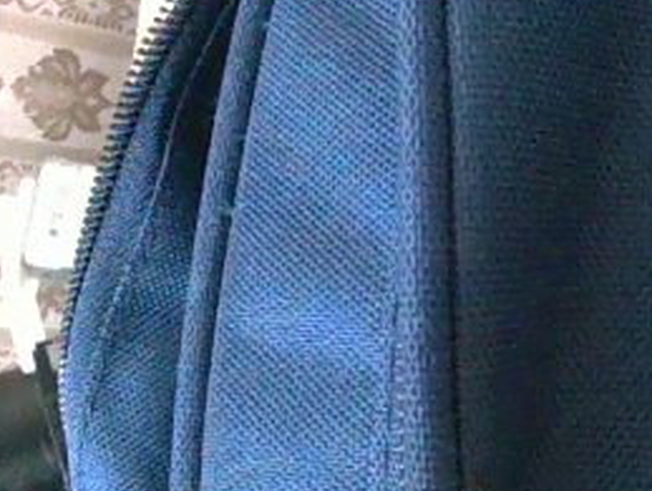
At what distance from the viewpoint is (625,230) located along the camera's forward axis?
103 mm

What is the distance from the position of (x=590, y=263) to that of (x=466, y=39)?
0.027 meters

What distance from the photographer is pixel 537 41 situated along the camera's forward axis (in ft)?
0.321

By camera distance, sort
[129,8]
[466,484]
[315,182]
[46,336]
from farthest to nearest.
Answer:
[129,8] → [46,336] → [315,182] → [466,484]

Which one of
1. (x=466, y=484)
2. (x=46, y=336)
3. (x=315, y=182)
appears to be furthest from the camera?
(x=46, y=336)

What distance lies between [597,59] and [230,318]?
55 millimetres

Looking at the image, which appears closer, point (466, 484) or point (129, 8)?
point (466, 484)

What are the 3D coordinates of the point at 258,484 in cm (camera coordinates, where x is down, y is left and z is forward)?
(2.9, 0.8, 12.0)

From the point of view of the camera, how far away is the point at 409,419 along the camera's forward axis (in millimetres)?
91

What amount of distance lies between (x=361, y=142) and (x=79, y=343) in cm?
5.8

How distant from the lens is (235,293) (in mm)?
126

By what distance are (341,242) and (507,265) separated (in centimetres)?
2.5

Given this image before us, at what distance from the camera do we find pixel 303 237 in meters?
0.118

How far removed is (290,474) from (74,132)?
0.688 m

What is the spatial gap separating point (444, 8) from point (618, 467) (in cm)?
5.0

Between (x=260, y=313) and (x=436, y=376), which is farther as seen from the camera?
(x=260, y=313)

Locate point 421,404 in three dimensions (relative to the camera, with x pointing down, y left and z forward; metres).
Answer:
(0.015, -0.009, 0.090)

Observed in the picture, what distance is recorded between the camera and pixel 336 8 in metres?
0.116

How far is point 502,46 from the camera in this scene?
96 mm

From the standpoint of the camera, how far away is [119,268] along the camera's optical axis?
5.64 inches

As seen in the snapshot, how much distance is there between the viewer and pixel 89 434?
144 mm

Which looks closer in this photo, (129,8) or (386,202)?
(386,202)

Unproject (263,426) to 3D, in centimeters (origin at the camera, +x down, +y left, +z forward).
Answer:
(2.2, 0.7, 12.1)
